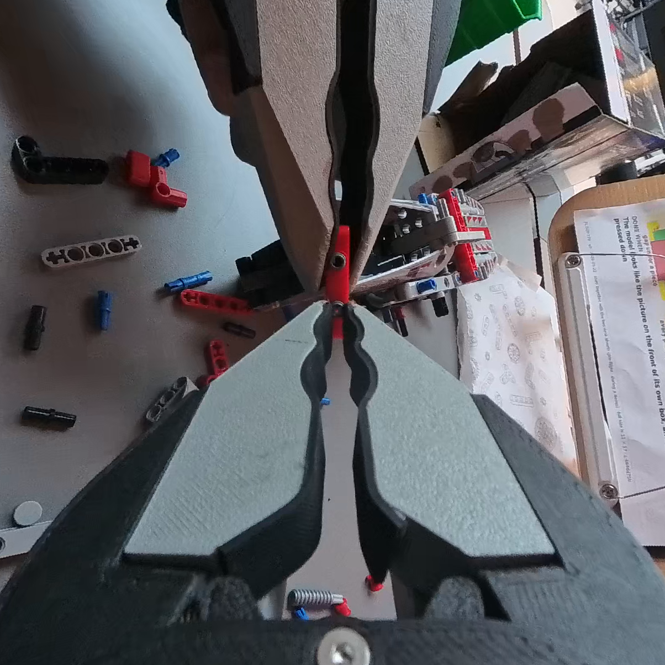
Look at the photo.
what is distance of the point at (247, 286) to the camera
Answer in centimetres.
Depth: 21.1 cm.
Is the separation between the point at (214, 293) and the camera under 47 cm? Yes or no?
yes
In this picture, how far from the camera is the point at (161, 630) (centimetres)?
It's about 5.1 cm away.
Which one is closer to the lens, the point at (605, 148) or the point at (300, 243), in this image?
The point at (300, 243) sits closer.
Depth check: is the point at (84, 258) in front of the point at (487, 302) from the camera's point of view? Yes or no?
yes
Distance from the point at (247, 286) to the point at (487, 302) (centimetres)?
24.6 cm or so.
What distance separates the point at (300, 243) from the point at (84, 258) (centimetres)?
My estimate is 9.6 cm.
